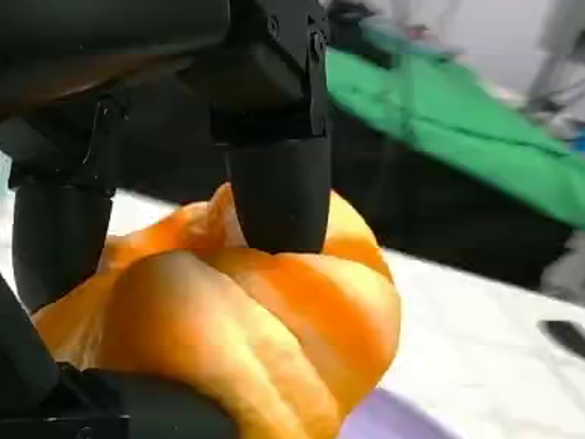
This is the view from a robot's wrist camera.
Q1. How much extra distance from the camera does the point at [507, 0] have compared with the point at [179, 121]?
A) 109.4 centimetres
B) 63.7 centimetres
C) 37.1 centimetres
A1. A) 109.4 centimetres

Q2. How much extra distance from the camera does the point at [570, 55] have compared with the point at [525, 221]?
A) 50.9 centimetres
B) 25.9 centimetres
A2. A) 50.9 centimetres

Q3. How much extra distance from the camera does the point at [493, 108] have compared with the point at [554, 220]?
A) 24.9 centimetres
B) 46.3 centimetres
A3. A) 24.9 centimetres

